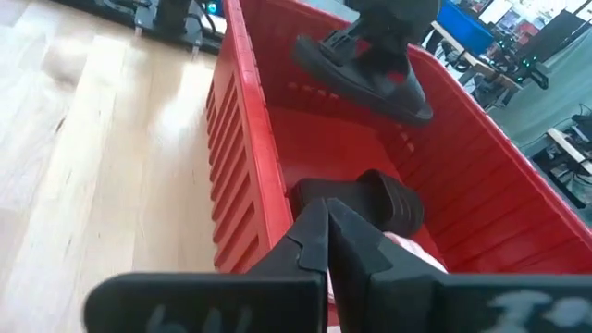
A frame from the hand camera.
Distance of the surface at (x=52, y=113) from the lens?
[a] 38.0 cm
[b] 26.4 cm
[a] 38.0 cm
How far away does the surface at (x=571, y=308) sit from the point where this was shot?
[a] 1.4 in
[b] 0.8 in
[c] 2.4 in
[a] 1.4 in
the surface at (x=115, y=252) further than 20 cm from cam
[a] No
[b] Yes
[b] Yes
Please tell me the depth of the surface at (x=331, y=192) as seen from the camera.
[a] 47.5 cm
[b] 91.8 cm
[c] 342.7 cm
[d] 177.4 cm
[a] 47.5 cm
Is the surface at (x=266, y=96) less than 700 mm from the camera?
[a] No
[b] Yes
[b] Yes
